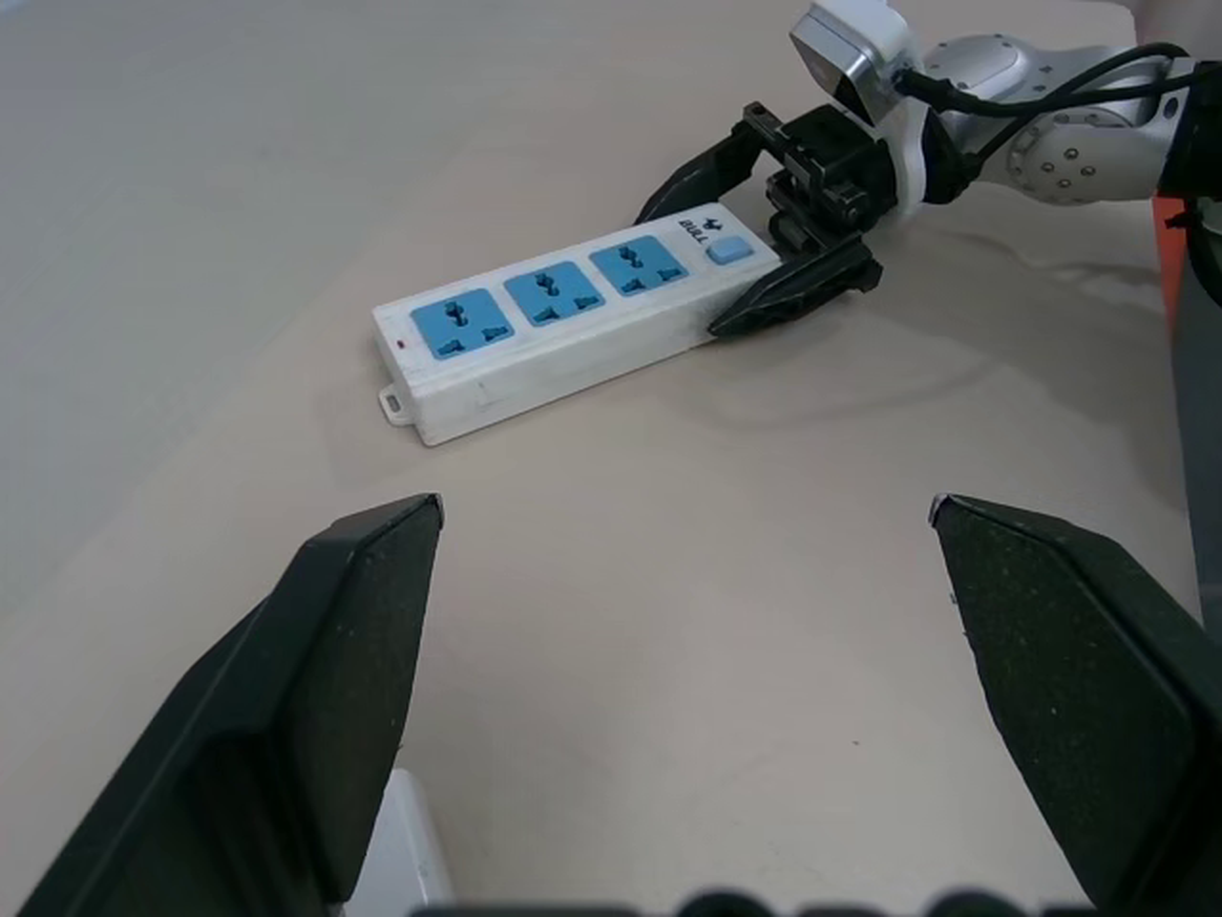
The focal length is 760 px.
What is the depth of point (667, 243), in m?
0.345
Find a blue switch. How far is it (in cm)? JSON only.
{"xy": [728, 249], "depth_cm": 33.9}
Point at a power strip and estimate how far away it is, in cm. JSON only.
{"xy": [493, 344], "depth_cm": 30.3}
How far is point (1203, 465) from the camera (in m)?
0.308
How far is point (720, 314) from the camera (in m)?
0.338
